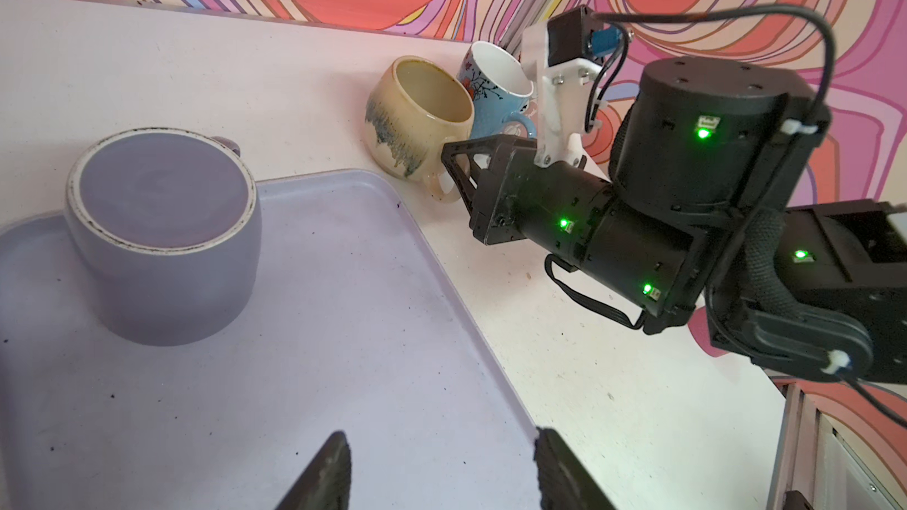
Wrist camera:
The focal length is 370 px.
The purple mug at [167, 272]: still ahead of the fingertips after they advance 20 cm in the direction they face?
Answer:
no
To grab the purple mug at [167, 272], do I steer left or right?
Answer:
left
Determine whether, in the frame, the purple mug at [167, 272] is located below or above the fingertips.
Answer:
above
